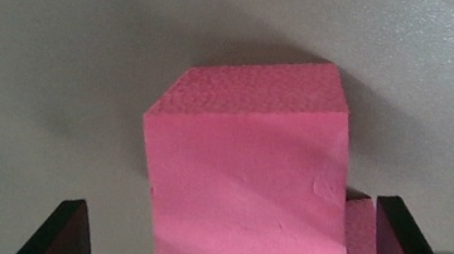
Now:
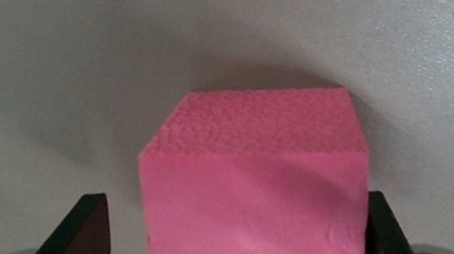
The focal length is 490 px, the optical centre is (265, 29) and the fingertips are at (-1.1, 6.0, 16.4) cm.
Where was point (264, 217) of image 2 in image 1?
[255, 171]
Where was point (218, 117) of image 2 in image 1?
[216, 86]
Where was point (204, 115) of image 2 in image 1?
[203, 84]
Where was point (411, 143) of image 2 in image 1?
[391, 113]
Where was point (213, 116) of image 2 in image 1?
[211, 85]
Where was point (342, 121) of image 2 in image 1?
[328, 89]
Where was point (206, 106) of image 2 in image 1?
[205, 77]
